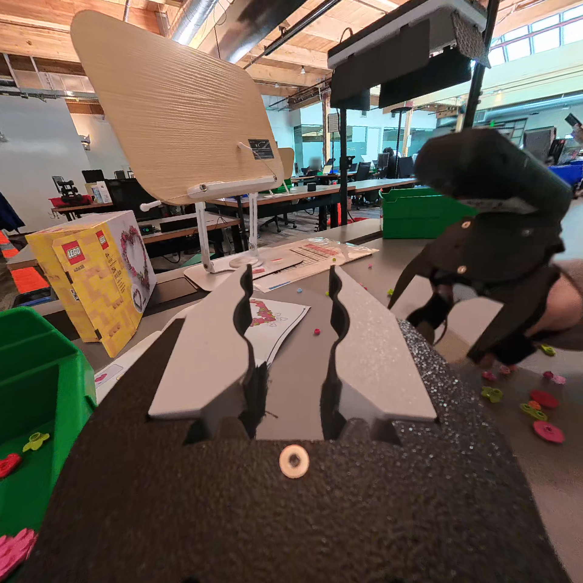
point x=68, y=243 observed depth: 0.24 m
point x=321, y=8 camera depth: 3.53 m
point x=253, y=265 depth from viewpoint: 0.51 m
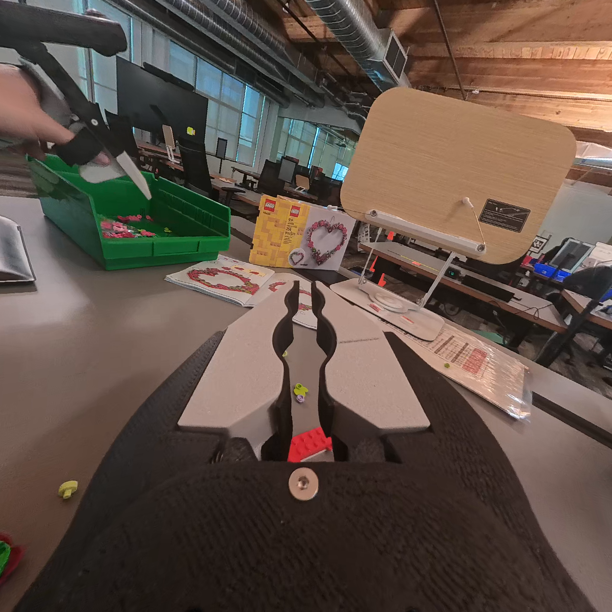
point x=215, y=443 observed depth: 0.06 m
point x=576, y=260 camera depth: 2.59 m
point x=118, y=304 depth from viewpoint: 0.31 m
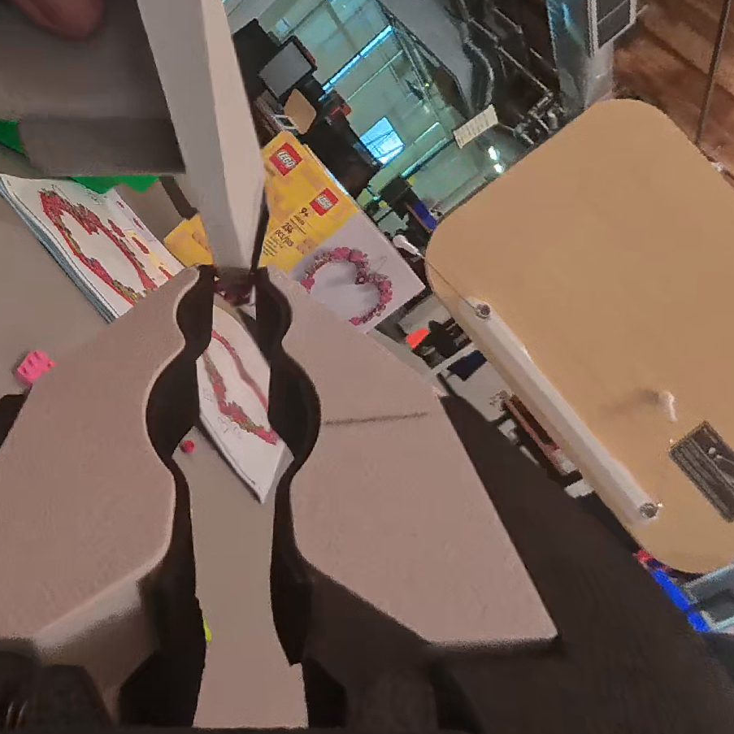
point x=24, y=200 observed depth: 0.35 m
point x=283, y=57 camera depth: 3.82 m
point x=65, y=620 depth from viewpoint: 0.06 m
